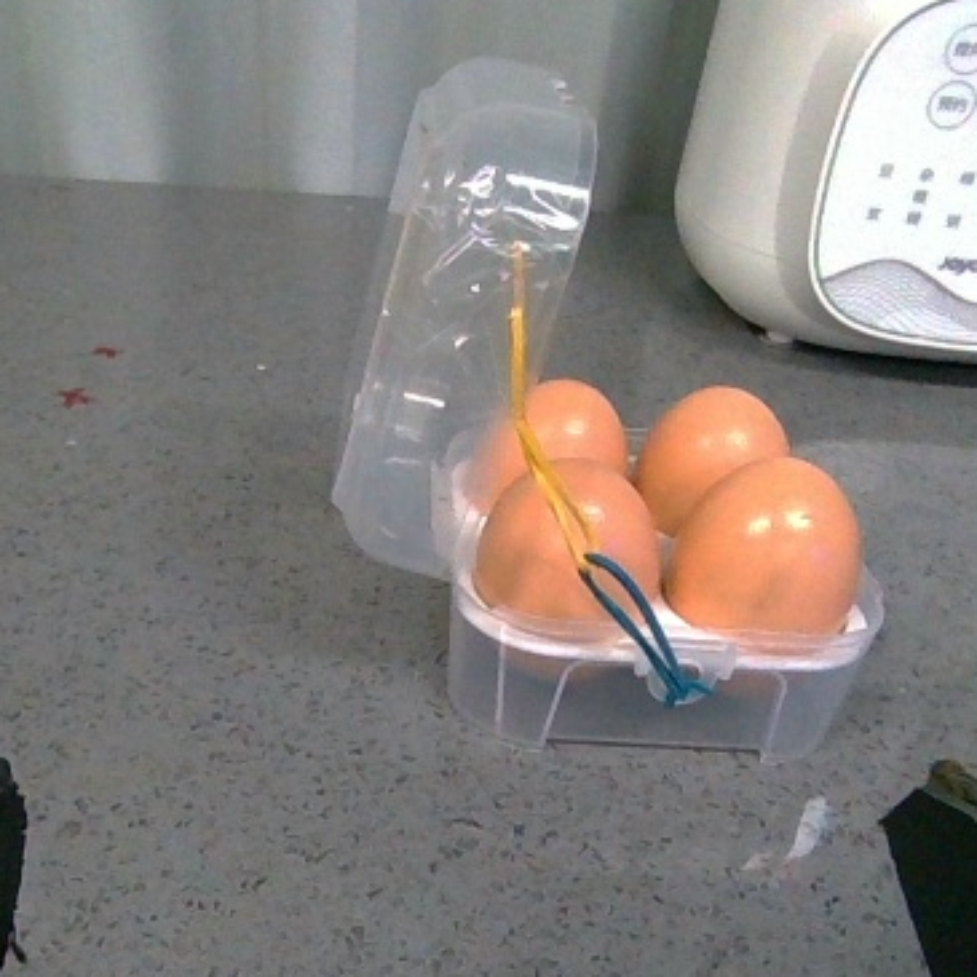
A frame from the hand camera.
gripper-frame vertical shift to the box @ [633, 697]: down: 7.5 cm
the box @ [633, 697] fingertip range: 15.0 cm
